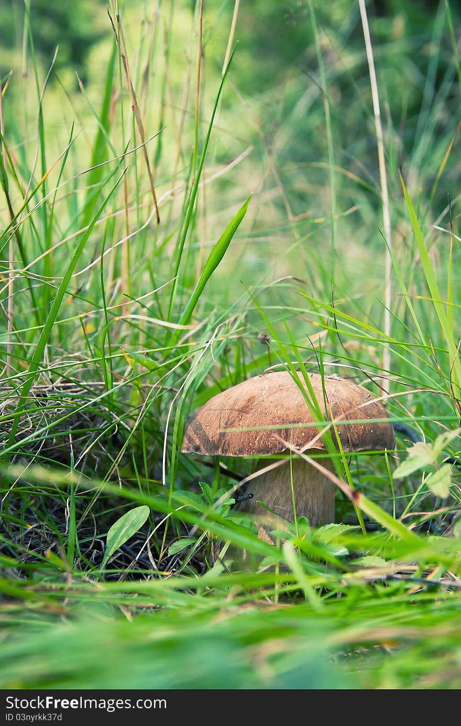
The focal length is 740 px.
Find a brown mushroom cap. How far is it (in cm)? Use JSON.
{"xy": [285, 413], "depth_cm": 35.3}
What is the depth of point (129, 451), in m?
0.42
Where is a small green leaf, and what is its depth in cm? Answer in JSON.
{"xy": [124, 530], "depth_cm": 35.0}
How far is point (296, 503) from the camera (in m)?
0.39
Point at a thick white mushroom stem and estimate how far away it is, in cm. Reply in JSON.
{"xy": [303, 489], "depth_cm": 38.6}
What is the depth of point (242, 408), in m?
0.36
